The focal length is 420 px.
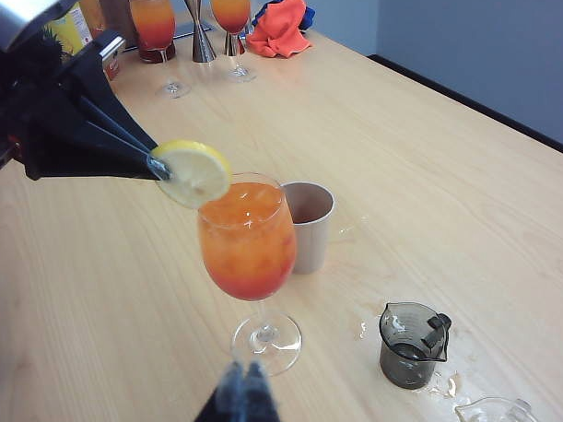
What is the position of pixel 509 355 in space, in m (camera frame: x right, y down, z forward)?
(0.223, 0.142, 0.413)

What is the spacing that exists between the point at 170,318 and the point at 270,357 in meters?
0.125

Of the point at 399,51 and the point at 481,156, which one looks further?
the point at 399,51

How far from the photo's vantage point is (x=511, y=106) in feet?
6.128

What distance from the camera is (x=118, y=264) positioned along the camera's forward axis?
1.769 ft

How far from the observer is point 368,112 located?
2.562ft

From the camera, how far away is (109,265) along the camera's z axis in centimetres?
54.0

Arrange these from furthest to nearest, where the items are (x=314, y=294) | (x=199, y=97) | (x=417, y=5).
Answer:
(x=417, y=5) > (x=199, y=97) > (x=314, y=294)

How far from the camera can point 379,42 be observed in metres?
2.524

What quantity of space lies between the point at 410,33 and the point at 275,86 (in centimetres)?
169.1

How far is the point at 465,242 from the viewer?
1.722 feet

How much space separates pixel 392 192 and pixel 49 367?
18.69 inches

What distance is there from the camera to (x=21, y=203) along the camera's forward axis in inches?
25.58

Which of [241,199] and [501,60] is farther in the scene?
[501,60]

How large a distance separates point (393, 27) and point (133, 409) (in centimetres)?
243.2

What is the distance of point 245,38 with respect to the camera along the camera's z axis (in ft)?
3.506

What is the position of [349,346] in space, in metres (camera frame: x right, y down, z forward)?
(0.070, 0.140, 0.432)

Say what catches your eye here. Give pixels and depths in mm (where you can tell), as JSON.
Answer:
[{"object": "clear stemmed goblet", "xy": [246, 240]}, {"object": "thin pale-yellow lemon slice", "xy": [193, 171], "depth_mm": 273}]
